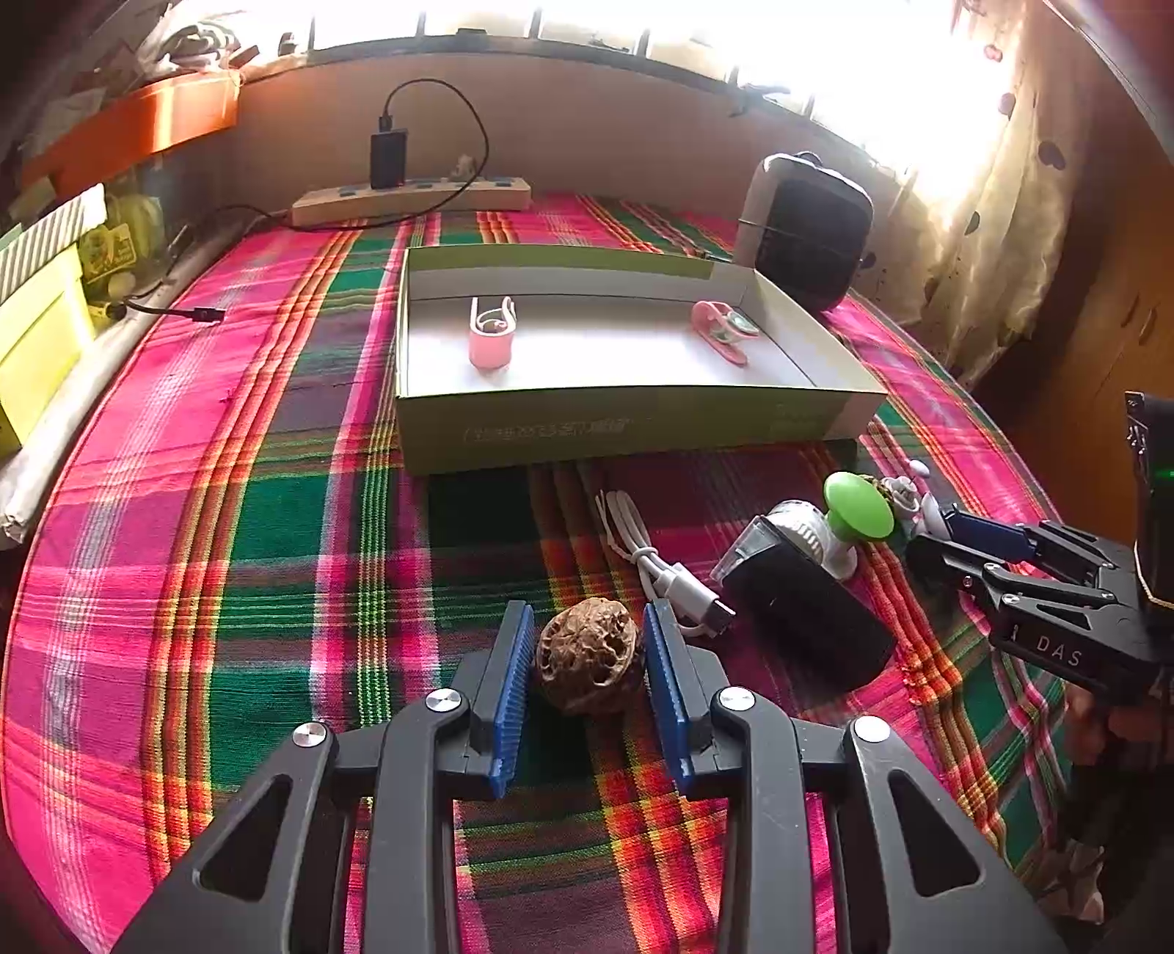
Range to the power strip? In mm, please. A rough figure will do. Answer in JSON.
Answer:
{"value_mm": 363}
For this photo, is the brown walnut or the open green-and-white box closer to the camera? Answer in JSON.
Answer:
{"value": "brown walnut"}
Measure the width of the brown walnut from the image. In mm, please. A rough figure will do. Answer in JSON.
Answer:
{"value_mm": 26}
